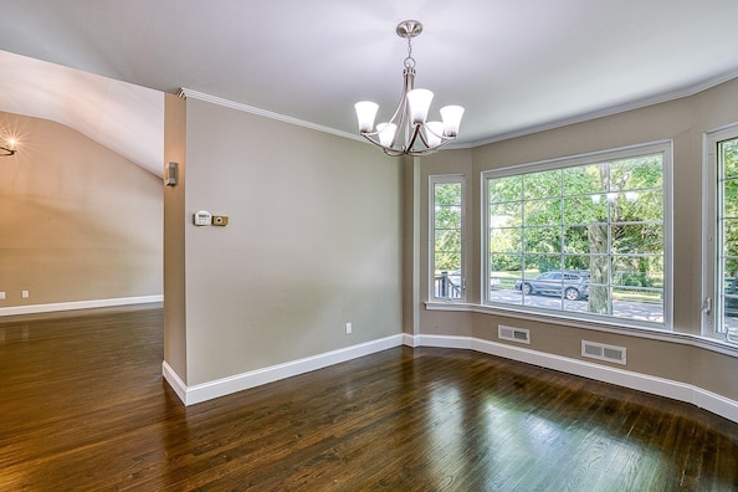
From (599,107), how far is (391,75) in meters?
2.10

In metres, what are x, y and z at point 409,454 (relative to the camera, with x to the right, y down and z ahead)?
(0.26, 1.33, 2.24)

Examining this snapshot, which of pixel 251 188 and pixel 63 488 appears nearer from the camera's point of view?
pixel 63 488

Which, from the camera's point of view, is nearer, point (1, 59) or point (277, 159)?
point (277, 159)

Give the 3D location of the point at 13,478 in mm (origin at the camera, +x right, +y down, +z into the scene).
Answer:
(-2034, 1332, 2002)

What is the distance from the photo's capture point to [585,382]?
11.3ft

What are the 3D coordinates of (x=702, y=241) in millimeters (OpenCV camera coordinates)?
(2753, -35, 2902)

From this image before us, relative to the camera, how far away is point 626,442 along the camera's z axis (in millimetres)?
2367

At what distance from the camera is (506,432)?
2496mm

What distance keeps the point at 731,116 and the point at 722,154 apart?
0.99ft

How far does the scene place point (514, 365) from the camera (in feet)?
12.8

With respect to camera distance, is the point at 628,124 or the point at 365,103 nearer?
the point at 365,103

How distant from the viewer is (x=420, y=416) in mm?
2733

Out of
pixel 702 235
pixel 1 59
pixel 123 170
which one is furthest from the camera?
pixel 123 170

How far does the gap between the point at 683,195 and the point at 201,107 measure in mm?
4199

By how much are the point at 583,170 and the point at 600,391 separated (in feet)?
7.12

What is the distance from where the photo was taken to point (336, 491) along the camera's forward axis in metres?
1.91

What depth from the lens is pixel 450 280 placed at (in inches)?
180

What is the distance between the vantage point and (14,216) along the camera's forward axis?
6.25 meters

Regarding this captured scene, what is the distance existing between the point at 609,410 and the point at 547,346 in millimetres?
1034

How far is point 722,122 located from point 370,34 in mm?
2847

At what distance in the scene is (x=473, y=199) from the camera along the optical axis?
14.6 ft

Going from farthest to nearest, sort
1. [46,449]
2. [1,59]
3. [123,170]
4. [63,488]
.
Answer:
1. [123,170]
2. [1,59]
3. [46,449]
4. [63,488]
